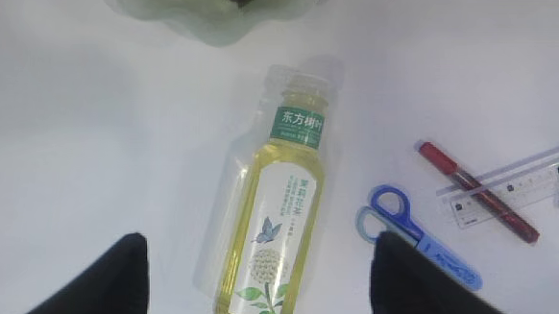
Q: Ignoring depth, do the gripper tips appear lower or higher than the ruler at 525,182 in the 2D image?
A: lower
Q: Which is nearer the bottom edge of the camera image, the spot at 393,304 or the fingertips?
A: the spot at 393,304
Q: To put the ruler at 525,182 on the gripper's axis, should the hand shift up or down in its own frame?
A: down
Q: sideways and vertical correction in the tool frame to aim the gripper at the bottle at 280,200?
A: right 18 mm; down 96 mm
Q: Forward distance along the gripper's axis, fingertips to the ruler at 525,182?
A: 282 mm
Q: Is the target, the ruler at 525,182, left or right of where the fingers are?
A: right
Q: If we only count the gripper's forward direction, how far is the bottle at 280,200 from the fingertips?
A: 214 mm
